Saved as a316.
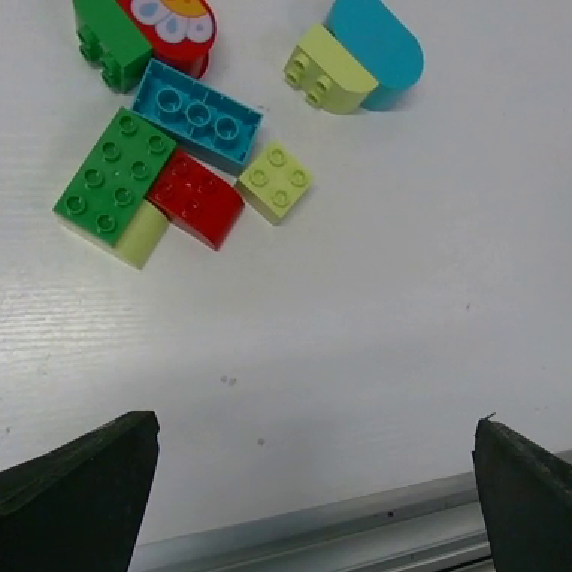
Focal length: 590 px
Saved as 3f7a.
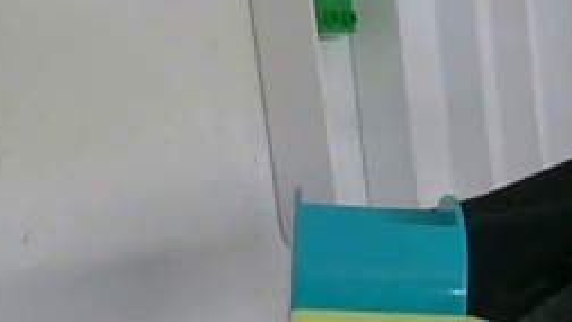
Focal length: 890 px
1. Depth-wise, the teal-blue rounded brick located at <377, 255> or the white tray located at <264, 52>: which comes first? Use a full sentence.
Of the teal-blue rounded brick located at <377, 255> and the white tray located at <264, 52>, the one in front from the camera's view is the teal-blue rounded brick.
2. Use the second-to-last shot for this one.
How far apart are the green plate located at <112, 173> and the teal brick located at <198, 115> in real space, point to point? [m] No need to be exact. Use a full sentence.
The direct distance between the green plate located at <112, 173> and the teal brick located at <198, 115> works out to 0.06 meters.
